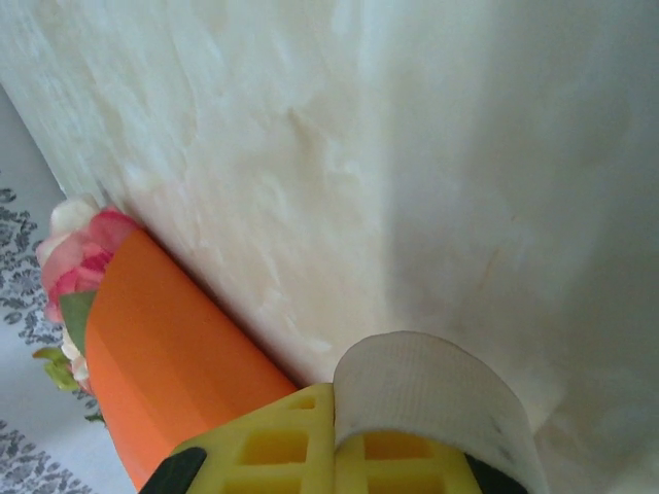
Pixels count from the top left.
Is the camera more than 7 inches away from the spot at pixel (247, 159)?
No.
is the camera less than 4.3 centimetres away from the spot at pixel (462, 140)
No.
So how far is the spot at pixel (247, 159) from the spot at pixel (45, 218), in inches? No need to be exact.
About 14 inches.
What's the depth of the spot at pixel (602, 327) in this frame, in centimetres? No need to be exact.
About 7 centimetres.
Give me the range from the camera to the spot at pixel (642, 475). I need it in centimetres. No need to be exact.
About 8 centimetres.
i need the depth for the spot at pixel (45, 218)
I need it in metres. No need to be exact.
About 0.39 metres.
